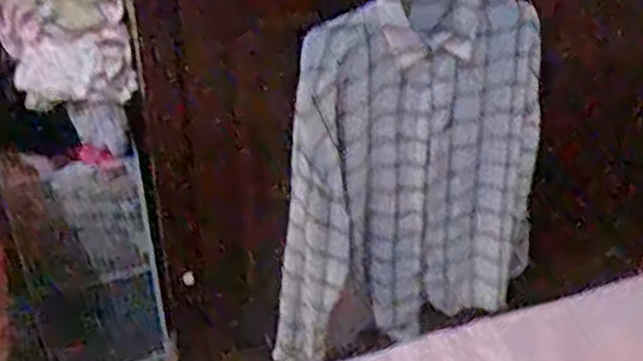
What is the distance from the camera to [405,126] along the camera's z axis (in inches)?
50.11

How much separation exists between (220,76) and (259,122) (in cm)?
11.4

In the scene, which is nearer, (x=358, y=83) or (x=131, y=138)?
(x=358, y=83)

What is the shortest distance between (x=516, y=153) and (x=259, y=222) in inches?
19.11

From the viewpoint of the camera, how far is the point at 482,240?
146.4 cm

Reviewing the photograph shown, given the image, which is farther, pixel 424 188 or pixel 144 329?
pixel 144 329

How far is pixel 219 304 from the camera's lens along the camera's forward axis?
1570 mm

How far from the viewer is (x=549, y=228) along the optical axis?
1512mm

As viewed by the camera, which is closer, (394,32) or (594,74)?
(394,32)

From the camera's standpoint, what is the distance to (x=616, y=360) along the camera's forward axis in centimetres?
105.5

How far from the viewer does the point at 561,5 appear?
1.317 meters

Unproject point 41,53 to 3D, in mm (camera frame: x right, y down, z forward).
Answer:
(-427, -196, 1298)

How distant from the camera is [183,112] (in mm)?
1393

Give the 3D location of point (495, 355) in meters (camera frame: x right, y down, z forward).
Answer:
(0.232, 0.234, 1.103)

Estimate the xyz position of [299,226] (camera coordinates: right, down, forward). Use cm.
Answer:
(-3.3, 6.9, 126.9)

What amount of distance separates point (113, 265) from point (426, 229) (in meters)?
0.550

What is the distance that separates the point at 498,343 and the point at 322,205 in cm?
33.9

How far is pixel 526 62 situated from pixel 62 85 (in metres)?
0.724

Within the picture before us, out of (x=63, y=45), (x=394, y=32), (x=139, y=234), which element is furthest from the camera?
(x=139, y=234)

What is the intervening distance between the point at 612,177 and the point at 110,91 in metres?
0.886

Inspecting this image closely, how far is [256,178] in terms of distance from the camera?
4.966 ft

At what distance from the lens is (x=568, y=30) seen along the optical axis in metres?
1.332

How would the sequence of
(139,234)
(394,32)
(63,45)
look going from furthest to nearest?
(139,234)
(63,45)
(394,32)
